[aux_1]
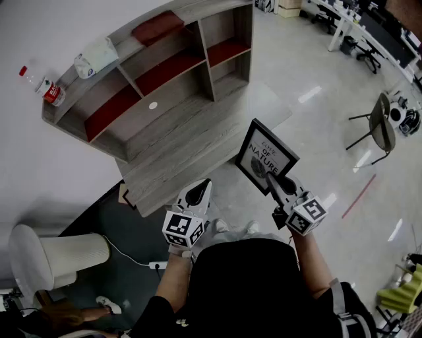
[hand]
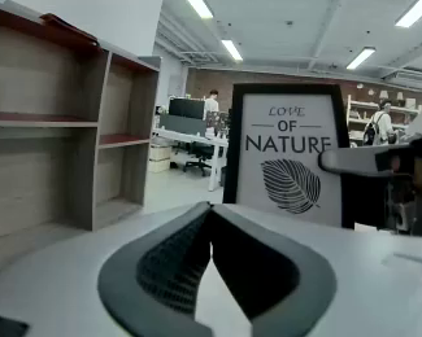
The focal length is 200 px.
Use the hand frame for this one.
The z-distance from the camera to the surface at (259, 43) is 3.38 m.
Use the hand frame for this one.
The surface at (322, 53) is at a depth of 3.35 m.
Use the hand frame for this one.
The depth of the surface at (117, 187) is 0.82 m.
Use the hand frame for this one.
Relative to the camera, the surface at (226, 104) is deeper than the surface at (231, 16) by 2.13 m.
